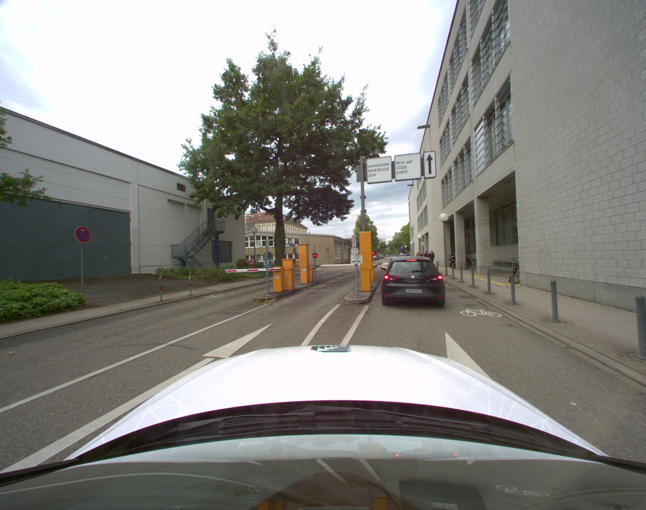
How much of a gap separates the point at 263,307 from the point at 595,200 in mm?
9362

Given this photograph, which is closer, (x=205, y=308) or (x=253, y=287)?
(x=205, y=308)

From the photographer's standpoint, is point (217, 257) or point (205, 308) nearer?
point (205, 308)

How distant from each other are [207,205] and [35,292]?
16.9 metres

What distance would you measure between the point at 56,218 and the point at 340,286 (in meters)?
15.5

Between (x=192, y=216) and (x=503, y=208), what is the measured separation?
83.7ft

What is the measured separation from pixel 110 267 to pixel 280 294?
13.4 metres

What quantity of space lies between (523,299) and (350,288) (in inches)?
236

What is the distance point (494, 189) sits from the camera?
516 inches

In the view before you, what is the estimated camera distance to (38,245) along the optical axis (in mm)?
12234

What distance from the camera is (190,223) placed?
21260mm

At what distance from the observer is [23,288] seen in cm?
855

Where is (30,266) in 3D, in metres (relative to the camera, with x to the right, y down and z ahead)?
(-14.63, 0.63, 11.88)

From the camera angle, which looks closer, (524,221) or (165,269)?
(524,221)

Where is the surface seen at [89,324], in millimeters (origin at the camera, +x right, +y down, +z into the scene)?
(-6301, 1853, 6398)

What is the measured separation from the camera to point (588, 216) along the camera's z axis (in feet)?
21.1

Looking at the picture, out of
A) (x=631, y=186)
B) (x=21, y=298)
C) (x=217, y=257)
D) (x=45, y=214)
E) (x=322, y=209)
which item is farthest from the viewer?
(x=322, y=209)

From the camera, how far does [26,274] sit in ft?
38.6

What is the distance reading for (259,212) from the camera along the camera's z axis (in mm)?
18057

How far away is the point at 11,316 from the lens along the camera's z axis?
6659 mm

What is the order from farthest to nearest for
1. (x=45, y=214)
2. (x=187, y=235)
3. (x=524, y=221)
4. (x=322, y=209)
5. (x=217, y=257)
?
(x=322, y=209) > (x=217, y=257) > (x=187, y=235) > (x=45, y=214) > (x=524, y=221)

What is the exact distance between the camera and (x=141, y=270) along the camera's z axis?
17.1m

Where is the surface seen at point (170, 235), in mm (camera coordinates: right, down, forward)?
(-12604, -1454, 19366)
